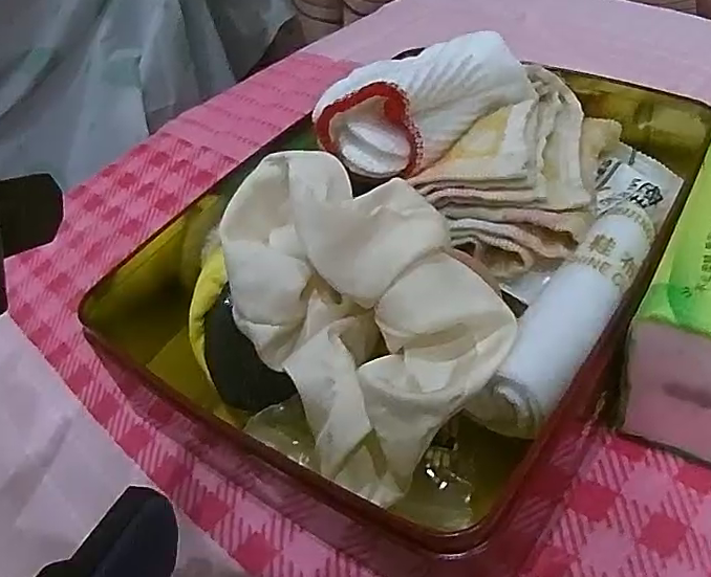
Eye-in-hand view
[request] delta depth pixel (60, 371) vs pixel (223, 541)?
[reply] ~8.0 cm
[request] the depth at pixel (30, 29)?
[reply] ~71.3 cm
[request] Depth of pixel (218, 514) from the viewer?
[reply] ~22.1 cm
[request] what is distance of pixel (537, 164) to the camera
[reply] ~25.2 cm
